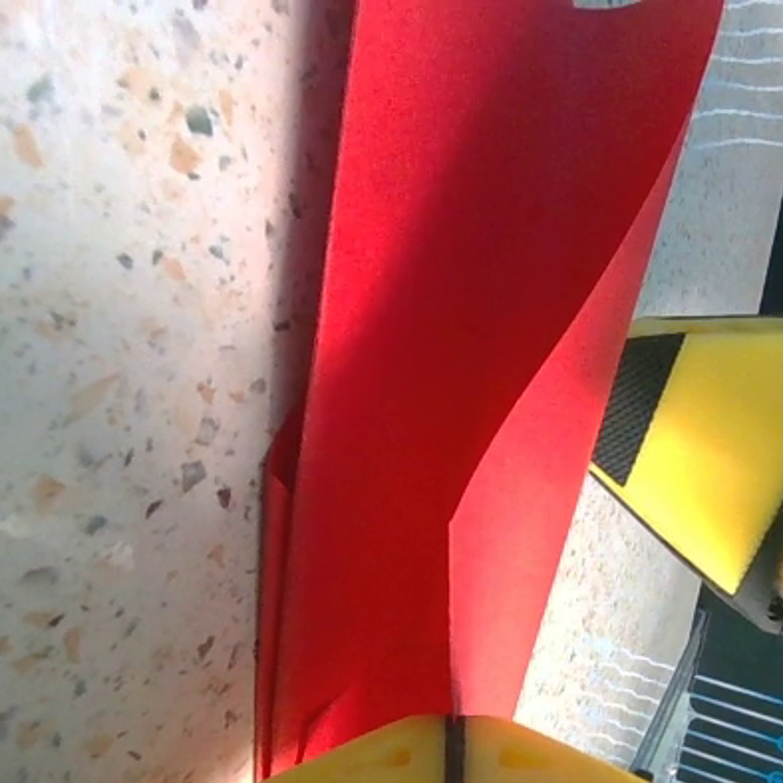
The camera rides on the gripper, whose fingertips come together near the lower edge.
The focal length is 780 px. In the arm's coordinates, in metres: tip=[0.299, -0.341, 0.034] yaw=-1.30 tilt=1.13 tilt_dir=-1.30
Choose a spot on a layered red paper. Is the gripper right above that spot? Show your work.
Layered red paper: at (513, 128)
Going straight down, the gripper lands at: (344, 718)
Offset right in the picture ≈ 0.034 m
Offset up in the picture ≈ 0.069 m
Picture right, in the arm's axes = (cos(yaw), sin(yaw)) = (cos(-1.30), sin(-1.30)) = (0.267, -0.964)
Picture up, in the arm's axes = (-sin(yaw), cos(yaw)) = (0.964, 0.267)
Move = offset right × picture right + offset up × picture up = 0.034 × (0.267, -0.964) + 0.069 × (0.964, 0.267) = (0.076, -0.014) m
Goal = tip + move = (0.299, -0.341) + (0.076, -0.014) = (0.375, -0.355) m
Length of the move = √(0.076² + (-0.014)²) = 0.077 m
Lined up (within 0.02 m)? 0.077 ≥ 0.02, so no
